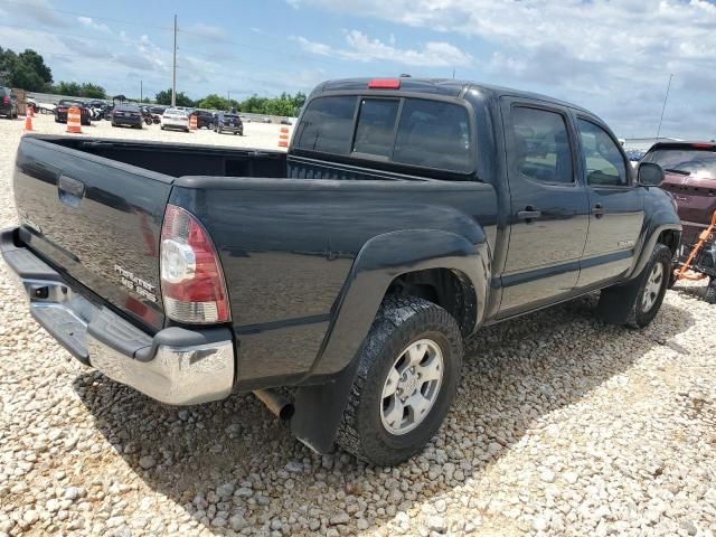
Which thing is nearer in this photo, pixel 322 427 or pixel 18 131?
pixel 322 427

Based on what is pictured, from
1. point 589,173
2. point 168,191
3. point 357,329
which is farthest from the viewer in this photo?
point 589,173

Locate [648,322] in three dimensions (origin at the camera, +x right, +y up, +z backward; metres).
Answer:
(2.81, -0.52, -5.48)

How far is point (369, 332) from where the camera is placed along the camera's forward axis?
259 centimetres

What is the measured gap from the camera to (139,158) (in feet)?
12.4

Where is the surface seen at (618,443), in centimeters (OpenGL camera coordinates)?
(154, -104, -336)

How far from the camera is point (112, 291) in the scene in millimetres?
2414

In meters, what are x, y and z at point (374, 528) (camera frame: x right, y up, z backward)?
(0.07, -1.14, -2.49)

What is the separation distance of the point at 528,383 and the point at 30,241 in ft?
10.8

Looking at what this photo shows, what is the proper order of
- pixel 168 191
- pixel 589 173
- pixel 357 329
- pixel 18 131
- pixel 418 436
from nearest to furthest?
pixel 168 191
pixel 357 329
pixel 418 436
pixel 589 173
pixel 18 131

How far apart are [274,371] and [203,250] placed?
586 millimetres

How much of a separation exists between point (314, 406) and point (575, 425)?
186 centimetres

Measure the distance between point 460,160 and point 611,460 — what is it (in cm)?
189

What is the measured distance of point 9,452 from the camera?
2.67 metres

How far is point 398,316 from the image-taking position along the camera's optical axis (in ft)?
8.70

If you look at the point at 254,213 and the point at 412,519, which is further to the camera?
the point at 412,519

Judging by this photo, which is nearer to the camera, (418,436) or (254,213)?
(254,213)

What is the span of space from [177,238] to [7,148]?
15.4 meters

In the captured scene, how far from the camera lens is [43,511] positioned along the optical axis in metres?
2.35

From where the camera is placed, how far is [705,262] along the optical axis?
259 inches

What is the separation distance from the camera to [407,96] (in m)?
3.54

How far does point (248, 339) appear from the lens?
211cm

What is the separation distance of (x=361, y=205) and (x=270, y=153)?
7.53ft
